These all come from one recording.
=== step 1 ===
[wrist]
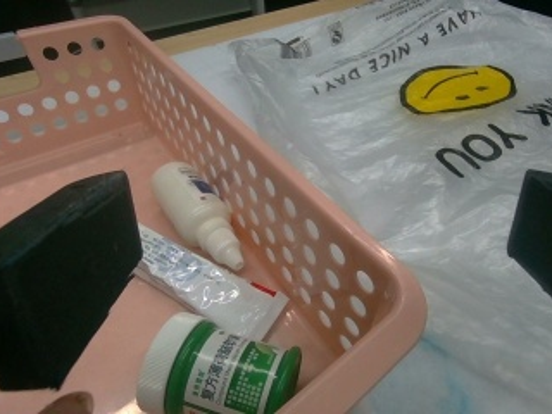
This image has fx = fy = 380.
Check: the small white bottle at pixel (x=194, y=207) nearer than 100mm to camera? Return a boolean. False
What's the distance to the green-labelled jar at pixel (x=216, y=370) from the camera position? 141mm from the camera.
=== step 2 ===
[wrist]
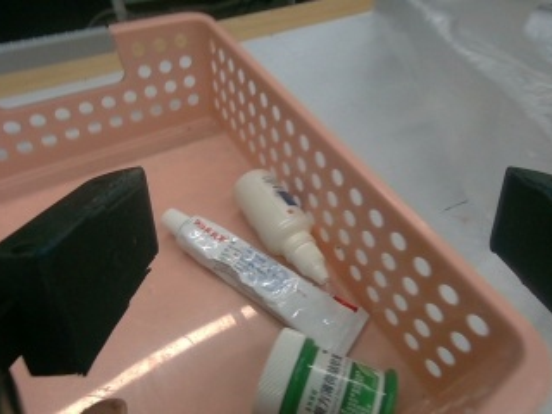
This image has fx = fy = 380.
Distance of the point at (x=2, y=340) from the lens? I'd estimate 59mm.
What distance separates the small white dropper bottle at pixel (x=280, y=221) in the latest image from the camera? Somewhere near 216mm.
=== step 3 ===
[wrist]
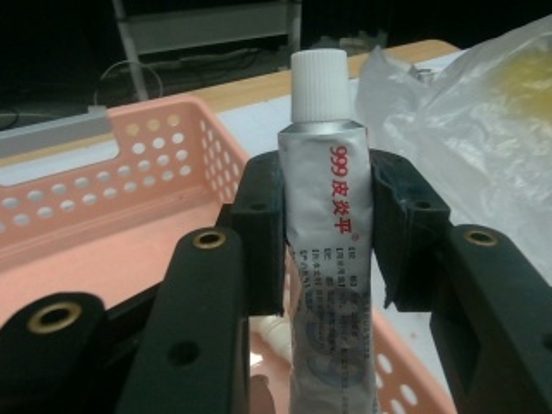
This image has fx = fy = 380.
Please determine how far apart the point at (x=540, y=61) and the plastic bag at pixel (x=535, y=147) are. Around 52mm.
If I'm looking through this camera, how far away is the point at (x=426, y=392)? Maybe 137mm.
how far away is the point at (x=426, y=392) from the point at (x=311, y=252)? About 85mm apart.
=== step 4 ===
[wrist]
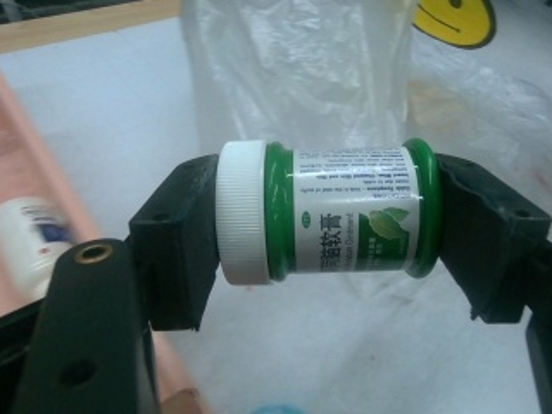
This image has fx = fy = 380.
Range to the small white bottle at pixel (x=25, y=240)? The depth is 188mm.
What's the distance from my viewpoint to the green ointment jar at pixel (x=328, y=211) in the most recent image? About 84mm from the camera.
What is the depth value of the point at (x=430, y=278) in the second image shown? 150mm, roughly.
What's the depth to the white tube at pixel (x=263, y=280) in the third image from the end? The white tube at pixel (x=263, y=280) in the third image from the end sits about 208mm away.
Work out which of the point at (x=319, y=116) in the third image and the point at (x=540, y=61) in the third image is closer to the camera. Looks like the point at (x=319, y=116) in the third image.
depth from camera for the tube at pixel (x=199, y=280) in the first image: Looks like 197mm.
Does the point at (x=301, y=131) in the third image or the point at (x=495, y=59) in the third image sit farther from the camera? The point at (x=495, y=59) in the third image, it's more distant.
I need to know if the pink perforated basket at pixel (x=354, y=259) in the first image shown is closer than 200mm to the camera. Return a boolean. True
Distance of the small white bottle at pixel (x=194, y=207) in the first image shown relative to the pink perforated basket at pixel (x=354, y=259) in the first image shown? Just about 111mm.
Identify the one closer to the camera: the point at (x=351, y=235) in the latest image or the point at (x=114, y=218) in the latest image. Should be the point at (x=351, y=235) in the latest image.
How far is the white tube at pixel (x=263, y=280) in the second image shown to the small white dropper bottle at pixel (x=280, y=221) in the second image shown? approx 34mm
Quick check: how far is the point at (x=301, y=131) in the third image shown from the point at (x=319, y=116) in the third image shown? About 5mm apart.
